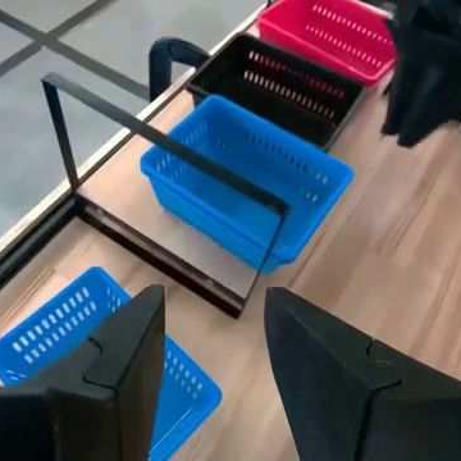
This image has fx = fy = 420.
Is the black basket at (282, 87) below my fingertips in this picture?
No.
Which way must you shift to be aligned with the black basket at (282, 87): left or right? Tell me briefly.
Right!
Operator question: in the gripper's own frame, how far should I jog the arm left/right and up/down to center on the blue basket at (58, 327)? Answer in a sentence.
Move the gripper 12.3cm left and 14.7cm down.
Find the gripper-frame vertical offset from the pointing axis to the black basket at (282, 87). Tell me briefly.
About 5.2cm up.
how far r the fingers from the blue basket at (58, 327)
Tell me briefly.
About 29.2cm from the blue basket at (58, 327).
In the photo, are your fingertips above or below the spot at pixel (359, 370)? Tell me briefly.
In the photo, the fingertips are above the spot at pixel (359, 370).
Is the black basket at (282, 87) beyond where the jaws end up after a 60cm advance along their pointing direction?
no
